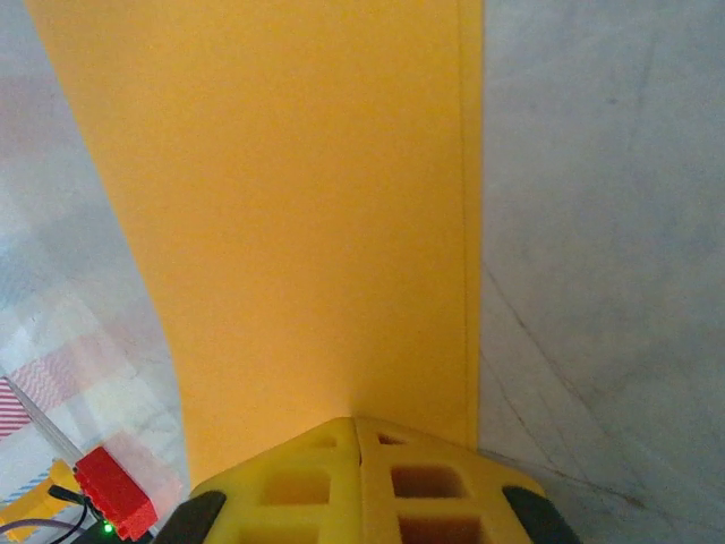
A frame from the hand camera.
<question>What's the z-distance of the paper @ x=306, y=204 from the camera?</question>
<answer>6.9 centimetres</answer>
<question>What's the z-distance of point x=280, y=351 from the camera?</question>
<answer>9.5 centimetres</answer>
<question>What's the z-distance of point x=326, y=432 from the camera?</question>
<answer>8.1 centimetres</answer>
